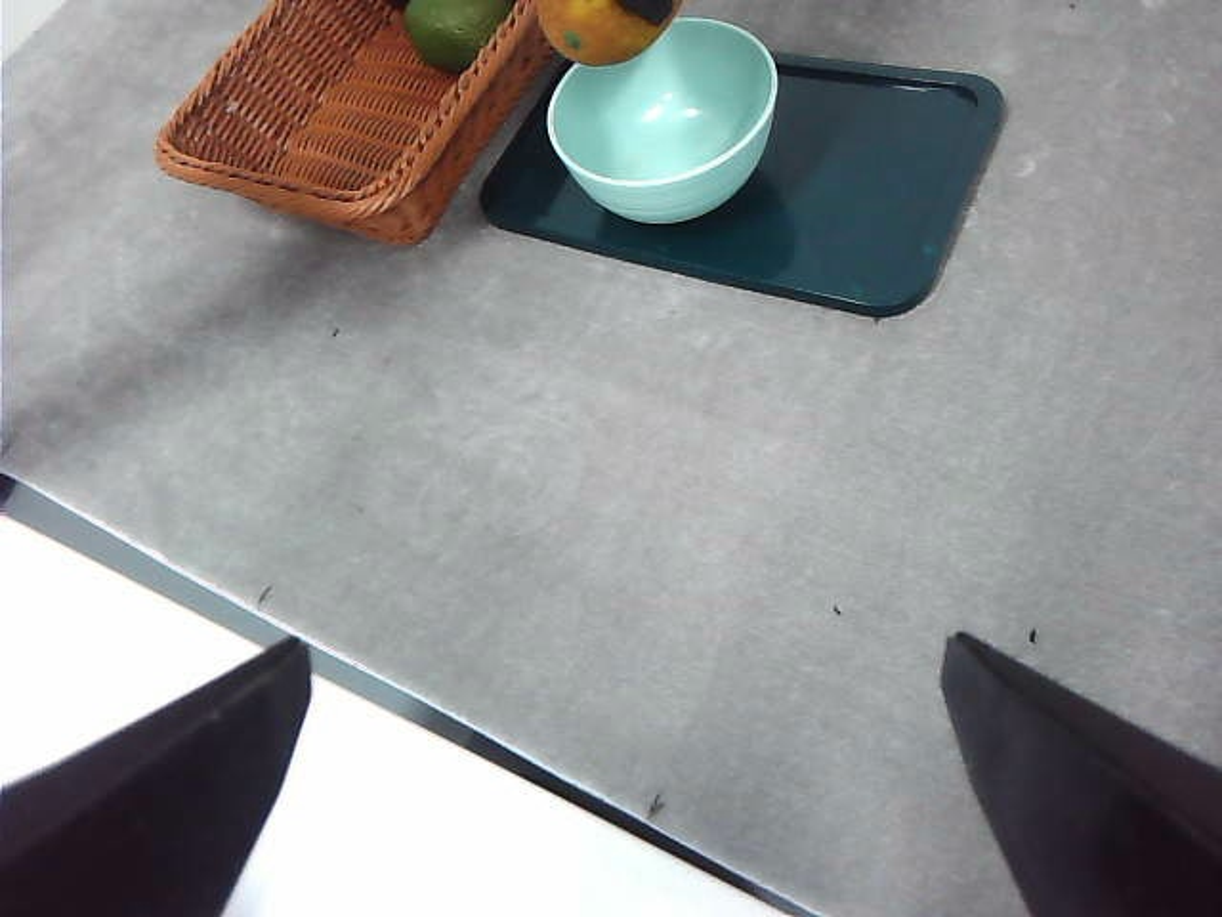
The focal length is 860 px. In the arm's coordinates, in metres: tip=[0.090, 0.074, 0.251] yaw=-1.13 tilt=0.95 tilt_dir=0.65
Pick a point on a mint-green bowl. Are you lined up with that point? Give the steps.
Mint-green bowl: at (659, 132)
Where the gripper would land if lowered straight down: (799, 862)
Gap right in the image ≈ -0.039 m
Gap up in the image ≈ 0.380 m
Image right, in the arm's axes = (cos(yaw), sin(yaw)) = (cos(-1.13), sin(-1.13)) = (0.427, -0.904)
Image up, in the arm's axes = (-sin(yaw), cos(yaw)) = (0.904, 0.427)
Move = gap right × image right + gap up × image up = -0.039 × (0.427, -0.904) + 0.380 × (0.904, 0.427) = (0.327, 0.198) m
Goal = tip + move = (0.090, 0.074) + (0.327, 0.198) = (0.417, 0.272) m
Distance to move = √(0.327² + 0.198²) = 0.382 m
Lined up (within 0.02 m)? 0.382 ≥ 0.02, so no
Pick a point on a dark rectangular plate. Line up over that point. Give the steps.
Dark rectangular plate: at (846, 214)
Where the gripper would land if lowered straight down: (799, 862)
Gap right in the image ≈ 0.056 m
Gap up in the image ≈ 0.304 m
Image right, in the arm's axes = (cos(yaw), sin(yaw)) = (cos(-1.13), sin(-1.13)) = (0.427, -0.904)
Image up, in the arm's axes = (-sin(yaw), cos(yaw)) = (0.904, 0.427)
Move = gap right × image right + gap up × image up = 0.056 × (0.427, -0.904) + 0.304 × (0.904, 0.427) = (0.299, 0.079) m
Goal = tip + move = (0.090, 0.074) + (0.299, 0.079) = (0.389, 0.153) m
Distance to move = √(0.299² + 0.079²) = 0.309 m
Lined up to begin with (within 0.02 m)? 0.309 ≥ 0.02, so no
